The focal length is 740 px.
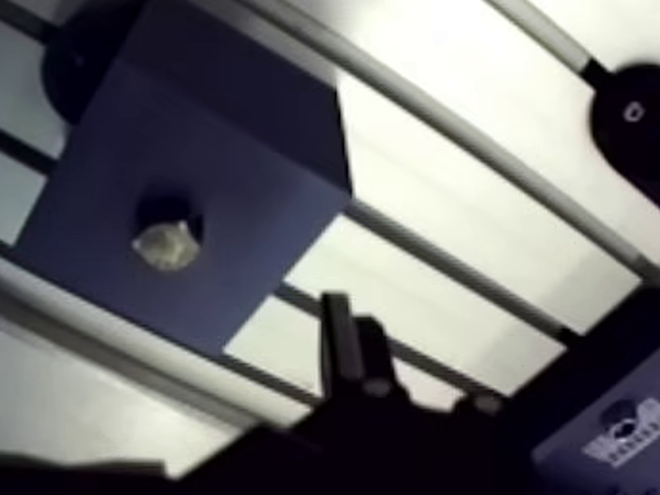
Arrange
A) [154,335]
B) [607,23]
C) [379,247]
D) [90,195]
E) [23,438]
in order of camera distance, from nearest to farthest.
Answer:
[90,195], [607,23], [379,247], [154,335], [23,438]

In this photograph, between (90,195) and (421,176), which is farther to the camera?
(421,176)

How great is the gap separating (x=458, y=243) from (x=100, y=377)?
6.76 inches

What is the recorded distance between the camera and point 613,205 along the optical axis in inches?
11.51

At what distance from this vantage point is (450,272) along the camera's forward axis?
31.6cm

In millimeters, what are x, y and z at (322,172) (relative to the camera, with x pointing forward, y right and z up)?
(201, -2, 20)

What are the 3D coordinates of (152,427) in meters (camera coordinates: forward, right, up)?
(0.347, -0.087, -0.089)

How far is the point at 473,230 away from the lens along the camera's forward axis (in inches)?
11.68

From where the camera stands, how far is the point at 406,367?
13.46 inches

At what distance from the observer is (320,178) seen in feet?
0.650

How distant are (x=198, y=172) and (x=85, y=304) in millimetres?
147

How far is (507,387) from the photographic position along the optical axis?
1.161 feet

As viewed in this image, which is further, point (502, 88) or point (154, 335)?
point (154, 335)

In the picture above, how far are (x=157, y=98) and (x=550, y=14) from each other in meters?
0.144

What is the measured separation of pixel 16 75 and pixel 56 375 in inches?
5.74

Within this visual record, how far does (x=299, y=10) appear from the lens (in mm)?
240

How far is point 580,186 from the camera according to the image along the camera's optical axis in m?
0.286

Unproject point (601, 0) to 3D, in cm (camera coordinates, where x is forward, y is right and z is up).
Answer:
(24.1, 9.9, 8.7)

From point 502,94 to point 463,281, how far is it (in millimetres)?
90

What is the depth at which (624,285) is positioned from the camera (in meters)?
0.319

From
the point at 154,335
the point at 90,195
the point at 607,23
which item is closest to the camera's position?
the point at 90,195

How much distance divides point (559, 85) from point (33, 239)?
191mm
